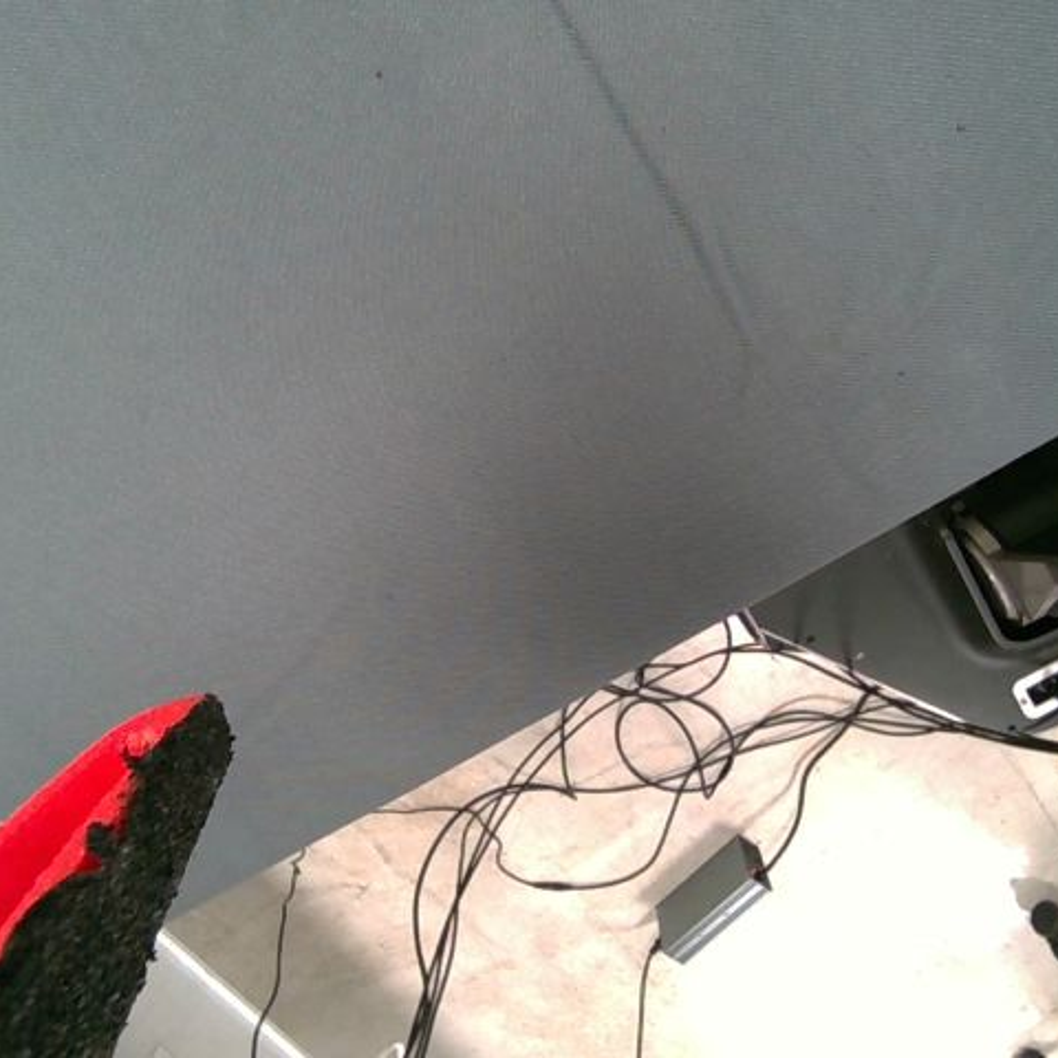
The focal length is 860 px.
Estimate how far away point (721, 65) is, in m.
0.205
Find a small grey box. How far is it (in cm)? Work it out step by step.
Pixel: (708, 895)
Opposite edges: (654, 950), (759, 855)
Apparent size = sqrt((759 - 654)^2 + (950 - 855)^2) = 142 px
True size: about 24.7 cm
Depth = focal length * true size / apparent size = 860 * 24.7 / 142 = 149.6 cm
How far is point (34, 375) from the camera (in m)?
0.226
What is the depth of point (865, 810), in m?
1.426
